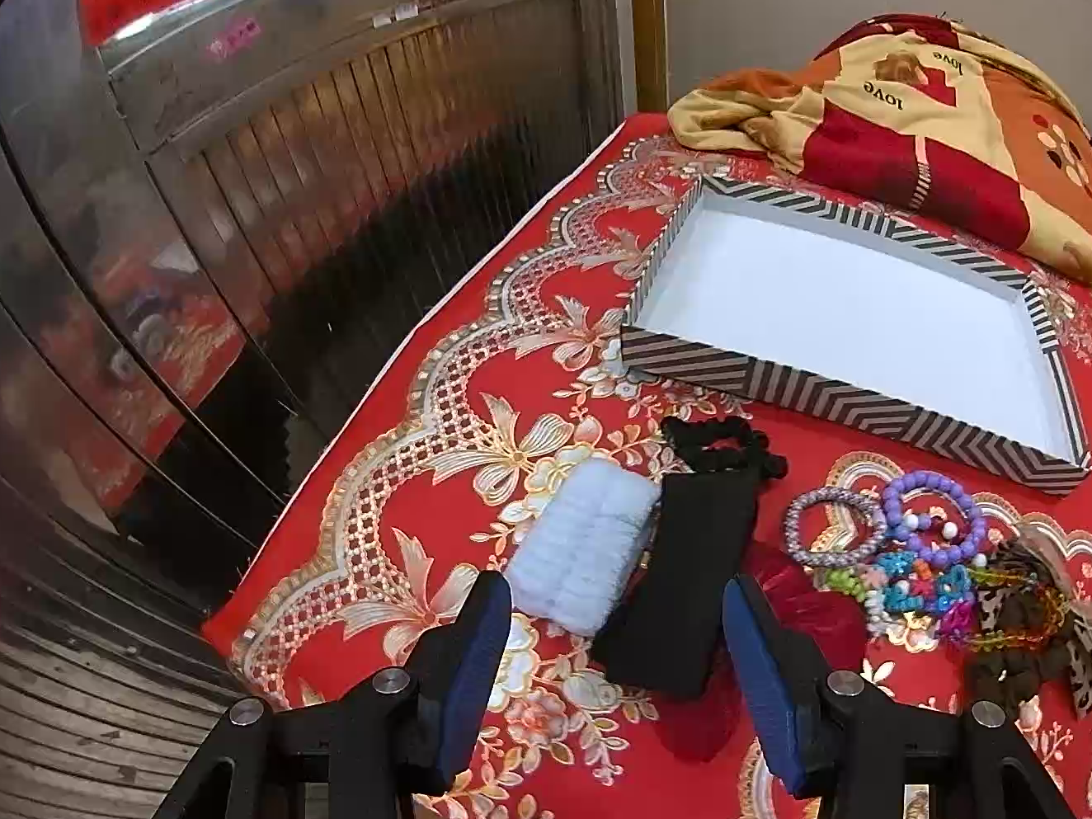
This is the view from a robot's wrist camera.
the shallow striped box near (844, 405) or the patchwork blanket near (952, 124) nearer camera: The shallow striped box
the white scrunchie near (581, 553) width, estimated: 1.9 in
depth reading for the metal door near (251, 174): 9.7 in
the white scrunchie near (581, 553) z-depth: 8.6 in
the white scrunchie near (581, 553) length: 3.1 in
